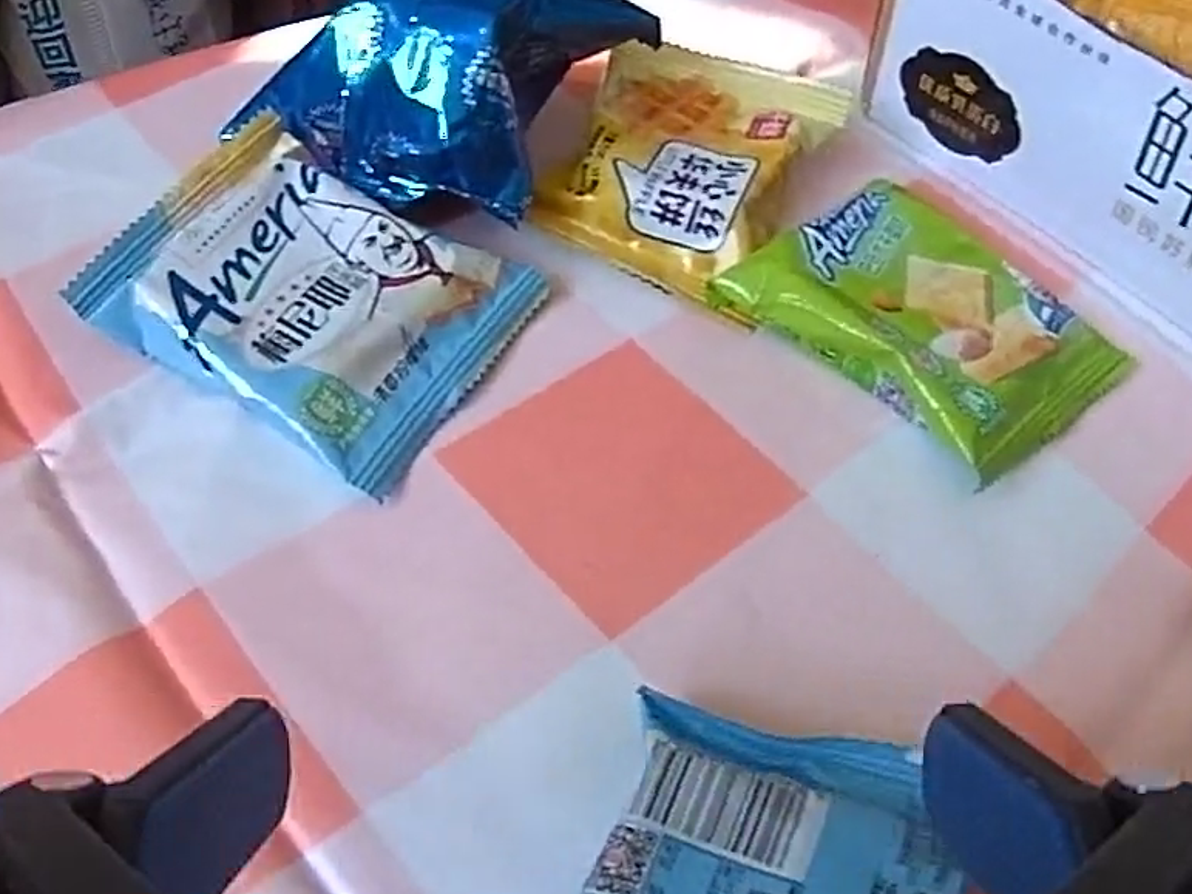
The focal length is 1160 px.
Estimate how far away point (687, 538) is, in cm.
22.9
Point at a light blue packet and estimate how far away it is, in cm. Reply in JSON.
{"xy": [746, 879], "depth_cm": 16.8}
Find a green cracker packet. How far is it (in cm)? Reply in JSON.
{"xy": [931, 331], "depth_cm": 25.4}
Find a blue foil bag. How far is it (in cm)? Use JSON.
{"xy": [422, 91], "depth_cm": 25.5}
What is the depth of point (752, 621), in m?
0.218
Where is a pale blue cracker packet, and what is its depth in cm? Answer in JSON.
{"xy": [314, 323], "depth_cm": 24.1}
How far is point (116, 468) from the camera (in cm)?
22.6
